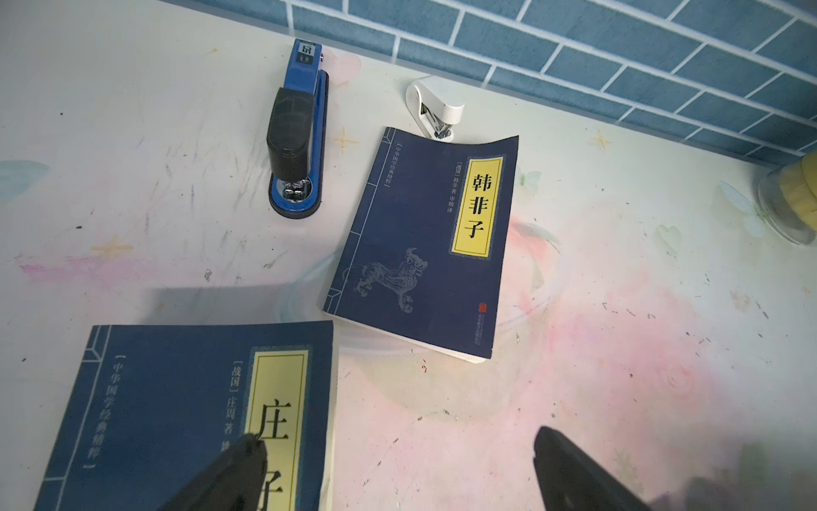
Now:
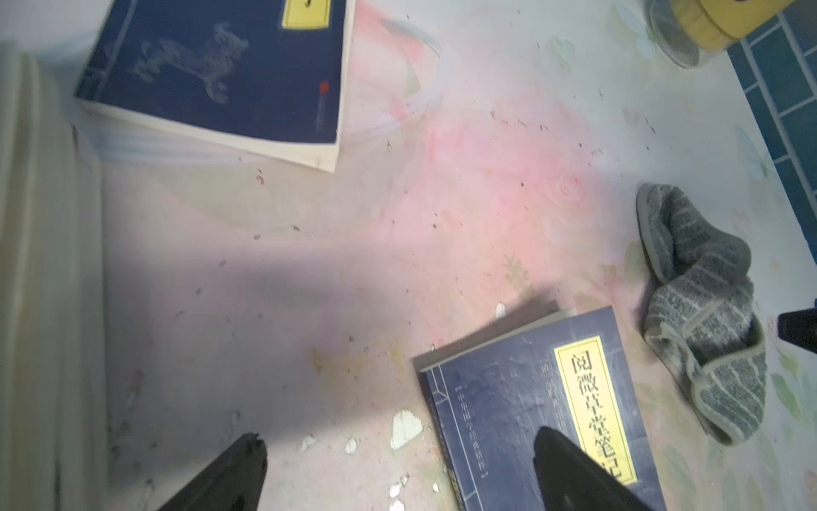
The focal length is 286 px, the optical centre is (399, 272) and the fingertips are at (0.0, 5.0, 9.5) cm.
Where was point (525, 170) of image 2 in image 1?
[634, 361]
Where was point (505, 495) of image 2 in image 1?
out of view
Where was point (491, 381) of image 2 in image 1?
out of view
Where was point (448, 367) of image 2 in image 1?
out of view
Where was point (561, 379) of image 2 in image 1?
out of view
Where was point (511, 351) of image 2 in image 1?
out of view
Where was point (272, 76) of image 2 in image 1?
[443, 291]
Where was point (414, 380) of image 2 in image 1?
out of view
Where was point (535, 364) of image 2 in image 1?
out of view
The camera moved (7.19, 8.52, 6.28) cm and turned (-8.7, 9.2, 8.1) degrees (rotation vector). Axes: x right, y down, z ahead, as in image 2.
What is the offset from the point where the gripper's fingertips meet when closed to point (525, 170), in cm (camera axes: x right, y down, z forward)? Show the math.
Same point in image 1: (634, 361)
Lens distortion: small, but non-square pixels can throw off triangulation
Estimated depth ≈ 24.1 cm
Right of the camera ≈ 10.7 cm
Down from the camera ≈ -8.0 cm
From the fingertips = (right, down, depth) - fingertips = (10.7, -8.0, 24.1) - (0.0, 5.0, 9.5) = (10.7, -13.0, 14.6) cm
Would the fingertips close on that exact spot? no
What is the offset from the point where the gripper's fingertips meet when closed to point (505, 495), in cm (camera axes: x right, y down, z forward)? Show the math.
Same point in image 1: out of view, so can't triangulate
Estimated depth ≈ 16.1 cm
Right of the camera ≈ 6.0 cm
Down from the camera ≈ 11.8 cm
From the fingertips = (right, down, depth) - fingertips = (6.0, 11.8, 16.1) - (0.0, 5.0, 9.5) = (6.0, 6.8, 6.6) cm
Would the fingertips close on that exact spot? no
